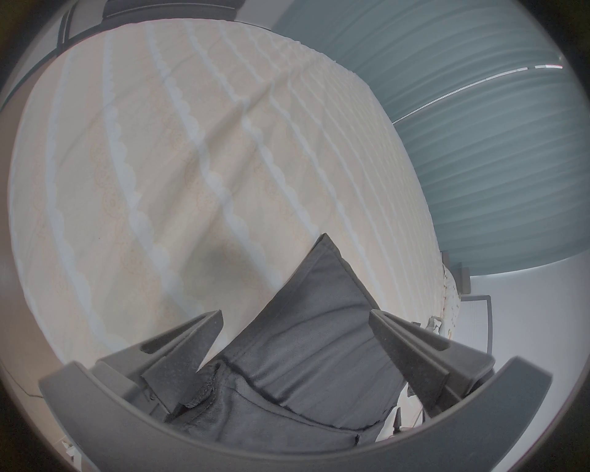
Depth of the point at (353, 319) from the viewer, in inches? About 9 in.
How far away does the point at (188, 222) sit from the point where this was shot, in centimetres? The camera is 12 cm from the point at (188, 222).
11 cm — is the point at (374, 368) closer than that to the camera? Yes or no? no
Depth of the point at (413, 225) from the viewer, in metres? Estimated at 0.52 m.
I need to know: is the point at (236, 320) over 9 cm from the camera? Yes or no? yes
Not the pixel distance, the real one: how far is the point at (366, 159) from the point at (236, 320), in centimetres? About 42 cm.
